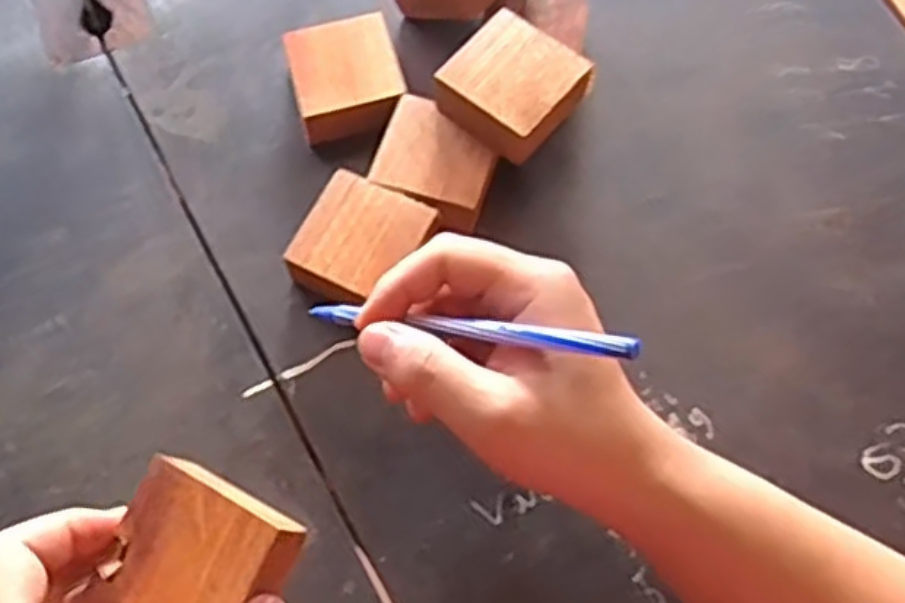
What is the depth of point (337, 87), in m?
0.474
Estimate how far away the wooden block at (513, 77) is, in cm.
44.7
